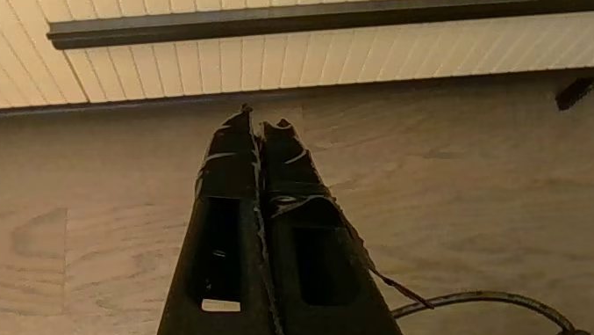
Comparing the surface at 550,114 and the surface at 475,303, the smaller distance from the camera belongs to the surface at 475,303.
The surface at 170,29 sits 0.64m from the camera.
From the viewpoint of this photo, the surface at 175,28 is 0.64m away.
